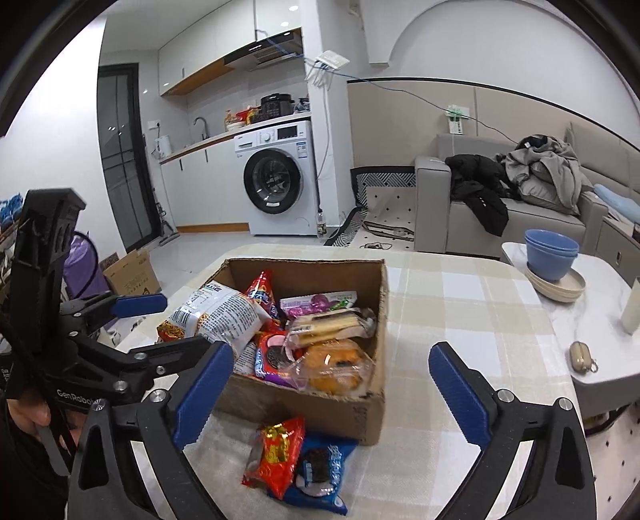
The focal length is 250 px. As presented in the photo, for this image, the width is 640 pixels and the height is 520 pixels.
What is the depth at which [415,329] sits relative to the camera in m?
0.33

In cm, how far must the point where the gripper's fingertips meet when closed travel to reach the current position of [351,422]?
8.3

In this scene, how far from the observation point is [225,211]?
2.33 meters

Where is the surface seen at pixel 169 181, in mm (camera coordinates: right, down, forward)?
(-1969, -1170, 2353)

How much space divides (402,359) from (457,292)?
0.18 metres

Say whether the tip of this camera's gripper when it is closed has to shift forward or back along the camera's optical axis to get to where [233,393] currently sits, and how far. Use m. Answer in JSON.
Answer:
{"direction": "forward", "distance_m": 0.069}

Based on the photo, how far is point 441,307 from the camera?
1.199ft

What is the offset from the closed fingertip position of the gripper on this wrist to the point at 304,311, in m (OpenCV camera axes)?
(-0.033, 0.002, 0.155)

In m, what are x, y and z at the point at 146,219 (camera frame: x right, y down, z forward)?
(-2.295, -0.720, 2.348)

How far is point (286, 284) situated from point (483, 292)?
1.105 feet

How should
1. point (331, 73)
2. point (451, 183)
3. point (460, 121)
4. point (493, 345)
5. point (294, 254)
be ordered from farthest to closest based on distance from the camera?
point (460, 121)
point (331, 73)
point (451, 183)
point (294, 254)
point (493, 345)

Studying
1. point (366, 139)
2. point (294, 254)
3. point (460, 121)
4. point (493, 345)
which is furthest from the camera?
point (366, 139)

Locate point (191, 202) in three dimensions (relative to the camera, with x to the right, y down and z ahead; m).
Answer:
(-1.608, -0.867, 2.408)

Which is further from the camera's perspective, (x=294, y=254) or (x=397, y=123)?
(x=397, y=123)

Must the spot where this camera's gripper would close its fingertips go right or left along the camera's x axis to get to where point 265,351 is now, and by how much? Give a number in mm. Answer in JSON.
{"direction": "left", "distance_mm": 65}

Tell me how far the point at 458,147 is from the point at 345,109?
1.14m

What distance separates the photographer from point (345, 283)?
0.31 metres

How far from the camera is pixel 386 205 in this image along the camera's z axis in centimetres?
245.1

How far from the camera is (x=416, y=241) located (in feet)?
4.58

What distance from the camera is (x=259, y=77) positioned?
6.430 ft

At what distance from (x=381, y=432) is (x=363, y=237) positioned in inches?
69.53

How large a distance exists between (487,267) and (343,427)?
0.45 meters

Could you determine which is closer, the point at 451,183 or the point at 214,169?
the point at 451,183

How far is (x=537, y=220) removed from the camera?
1163mm

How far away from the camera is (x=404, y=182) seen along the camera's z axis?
2.25 meters

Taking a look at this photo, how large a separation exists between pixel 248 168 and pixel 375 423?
218.6cm
